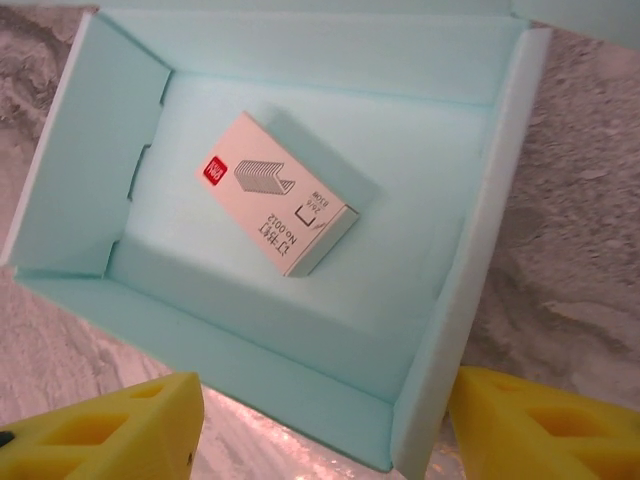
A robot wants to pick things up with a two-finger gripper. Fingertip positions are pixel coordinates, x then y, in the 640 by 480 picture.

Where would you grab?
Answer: [[238, 249], [328, 142]]

